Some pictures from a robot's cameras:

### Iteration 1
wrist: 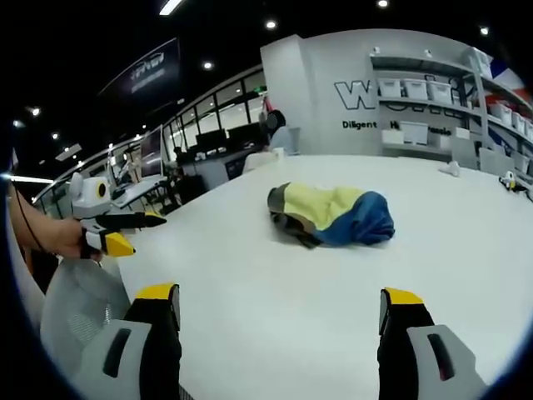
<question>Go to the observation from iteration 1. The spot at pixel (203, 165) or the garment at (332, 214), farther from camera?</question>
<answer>spot at pixel (203, 165)</answer>
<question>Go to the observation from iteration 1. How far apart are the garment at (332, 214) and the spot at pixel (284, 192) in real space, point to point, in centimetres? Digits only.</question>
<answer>15.2</answer>

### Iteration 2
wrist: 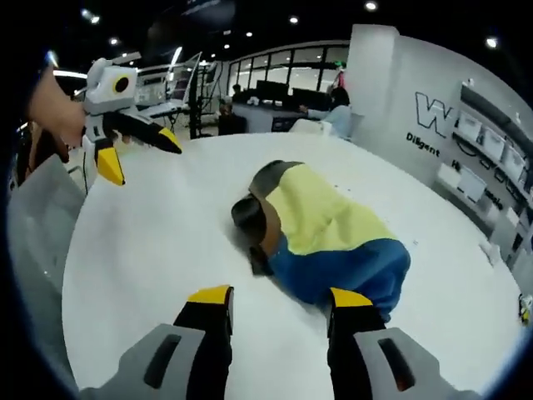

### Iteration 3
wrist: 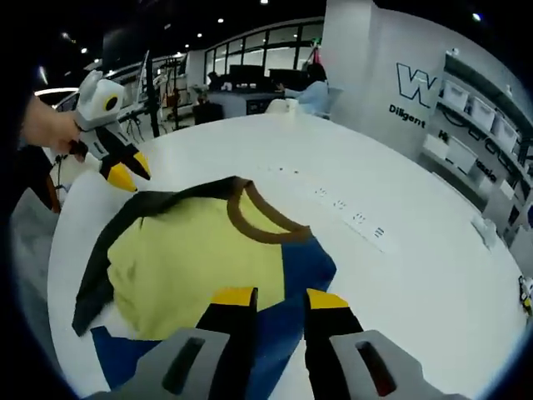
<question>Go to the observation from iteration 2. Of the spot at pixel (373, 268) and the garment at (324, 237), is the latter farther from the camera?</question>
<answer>yes</answer>
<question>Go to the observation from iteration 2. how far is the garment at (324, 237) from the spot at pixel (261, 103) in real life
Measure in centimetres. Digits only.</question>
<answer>280.2</answer>

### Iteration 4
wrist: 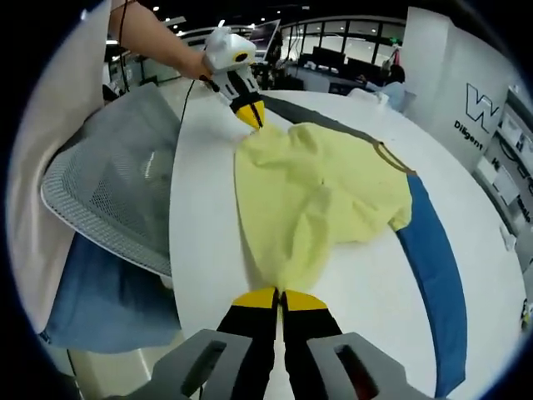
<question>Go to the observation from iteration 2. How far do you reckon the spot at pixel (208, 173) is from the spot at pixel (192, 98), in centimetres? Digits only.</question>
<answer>56.2</answer>
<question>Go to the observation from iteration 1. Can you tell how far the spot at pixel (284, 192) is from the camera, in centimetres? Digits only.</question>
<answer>46.5</answer>
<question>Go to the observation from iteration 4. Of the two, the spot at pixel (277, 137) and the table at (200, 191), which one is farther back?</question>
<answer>spot at pixel (277, 137)</answer>
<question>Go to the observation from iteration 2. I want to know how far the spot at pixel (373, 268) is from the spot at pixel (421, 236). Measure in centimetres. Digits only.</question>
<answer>28.4</answer>
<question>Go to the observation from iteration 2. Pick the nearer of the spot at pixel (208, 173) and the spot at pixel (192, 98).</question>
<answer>spot at pixel (208, 173)</answer>
